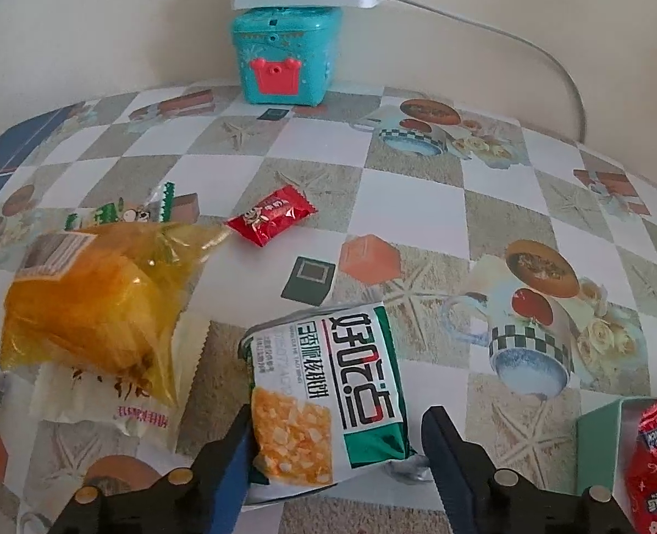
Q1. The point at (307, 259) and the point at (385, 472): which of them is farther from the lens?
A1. point at (307, 259)

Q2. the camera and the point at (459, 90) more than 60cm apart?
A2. Nope.

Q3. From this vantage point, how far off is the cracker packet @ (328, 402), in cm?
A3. 10.0

